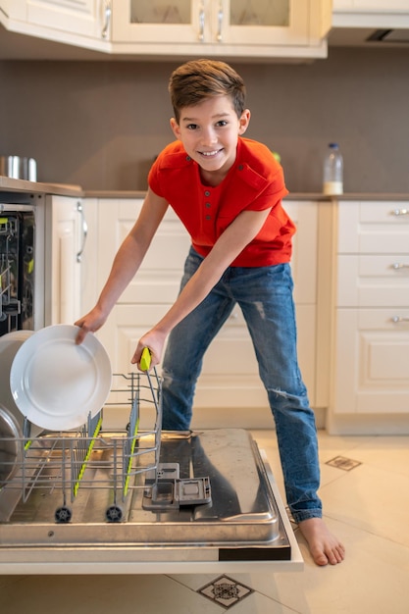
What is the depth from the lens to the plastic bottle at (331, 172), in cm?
288.9
